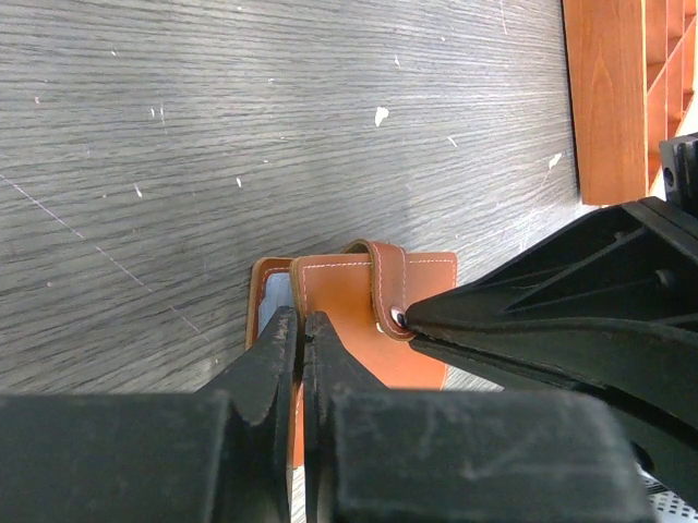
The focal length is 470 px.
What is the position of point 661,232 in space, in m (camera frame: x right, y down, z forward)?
(0.080, -0.007, 0.129)

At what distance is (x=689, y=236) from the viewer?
12.3cm

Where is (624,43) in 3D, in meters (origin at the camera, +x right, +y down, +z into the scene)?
(0.195, -0.155, 0.352)

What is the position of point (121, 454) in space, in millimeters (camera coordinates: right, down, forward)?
(-15, 13, 30)

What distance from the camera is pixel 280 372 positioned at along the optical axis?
9.2 centimetres

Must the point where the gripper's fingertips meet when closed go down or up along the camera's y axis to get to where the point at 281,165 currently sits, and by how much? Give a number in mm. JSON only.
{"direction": "up", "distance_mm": 52}

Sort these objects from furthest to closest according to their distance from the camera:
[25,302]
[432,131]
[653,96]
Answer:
1. [653,96]
2. [432,131]
3. [25,302]

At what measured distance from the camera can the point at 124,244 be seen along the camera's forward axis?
121mm

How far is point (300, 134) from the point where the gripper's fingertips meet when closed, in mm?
68

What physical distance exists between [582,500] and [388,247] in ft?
0.49

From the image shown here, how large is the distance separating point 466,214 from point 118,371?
0.21 metres

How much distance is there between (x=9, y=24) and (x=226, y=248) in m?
0.08

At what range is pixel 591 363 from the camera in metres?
0.12

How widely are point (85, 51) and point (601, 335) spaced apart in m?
0.14

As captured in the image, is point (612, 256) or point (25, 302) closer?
point (25, 302)

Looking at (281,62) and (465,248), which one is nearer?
(281,62)

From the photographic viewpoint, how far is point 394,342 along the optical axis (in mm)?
180

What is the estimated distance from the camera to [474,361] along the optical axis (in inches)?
5.92

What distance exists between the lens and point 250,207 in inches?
6.05

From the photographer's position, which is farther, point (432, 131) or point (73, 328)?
point (432, 131)

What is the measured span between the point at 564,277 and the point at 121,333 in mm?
127

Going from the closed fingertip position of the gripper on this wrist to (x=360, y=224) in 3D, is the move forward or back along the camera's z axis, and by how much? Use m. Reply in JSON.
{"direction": "forward", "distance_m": 0.052}

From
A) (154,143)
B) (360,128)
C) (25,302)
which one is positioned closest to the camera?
(25,302)

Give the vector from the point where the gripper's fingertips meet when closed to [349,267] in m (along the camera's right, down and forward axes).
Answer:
(0.016, -0.017, 0.012)

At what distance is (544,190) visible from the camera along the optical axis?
372mm

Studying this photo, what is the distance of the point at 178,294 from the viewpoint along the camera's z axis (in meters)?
0.14

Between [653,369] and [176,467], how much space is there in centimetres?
10.4
